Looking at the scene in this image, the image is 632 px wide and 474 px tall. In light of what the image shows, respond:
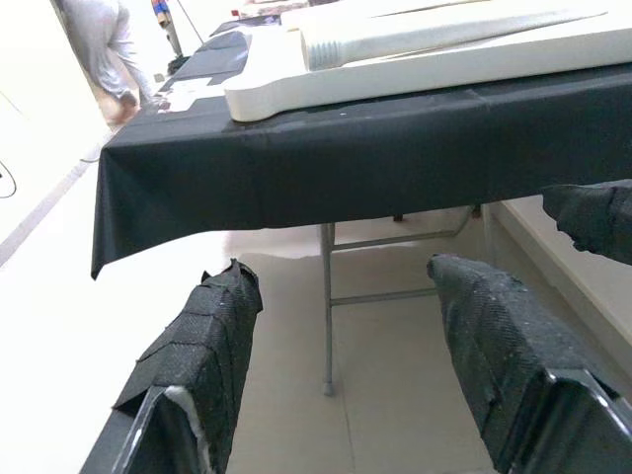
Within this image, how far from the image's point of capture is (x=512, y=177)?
0.400m

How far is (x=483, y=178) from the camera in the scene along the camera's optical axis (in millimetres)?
400

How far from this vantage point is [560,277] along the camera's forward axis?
1.050 m

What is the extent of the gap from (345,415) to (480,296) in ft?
2.940

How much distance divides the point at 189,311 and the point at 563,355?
0.065 metres

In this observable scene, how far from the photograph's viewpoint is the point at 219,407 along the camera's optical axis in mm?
72

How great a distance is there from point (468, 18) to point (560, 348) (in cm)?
43.7

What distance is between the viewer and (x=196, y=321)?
7.4 centimetres

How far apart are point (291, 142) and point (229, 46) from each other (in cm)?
40.0

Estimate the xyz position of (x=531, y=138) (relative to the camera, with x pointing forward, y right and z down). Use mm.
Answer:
(386, 204, -95)

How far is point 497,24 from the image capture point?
415mm

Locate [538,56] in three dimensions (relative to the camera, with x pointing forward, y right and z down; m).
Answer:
(0.406, 0.222, -0.184)

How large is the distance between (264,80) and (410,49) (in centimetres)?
15.1

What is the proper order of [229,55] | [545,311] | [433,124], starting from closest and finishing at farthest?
[545,311], [433,124], [229,55]

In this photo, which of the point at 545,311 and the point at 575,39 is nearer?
the point at 545,311

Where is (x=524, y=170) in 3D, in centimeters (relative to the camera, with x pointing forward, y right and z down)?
(39.7, 20.3, -6.7)

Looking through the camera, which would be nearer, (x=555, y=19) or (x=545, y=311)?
(x=545, y=311)

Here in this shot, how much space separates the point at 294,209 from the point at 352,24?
0.632 ft

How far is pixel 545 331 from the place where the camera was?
2.62 inches

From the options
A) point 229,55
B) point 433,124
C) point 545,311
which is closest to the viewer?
point 545,311

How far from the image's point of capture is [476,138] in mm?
385

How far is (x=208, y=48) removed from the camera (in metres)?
0.701

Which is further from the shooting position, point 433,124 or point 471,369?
point 433,124
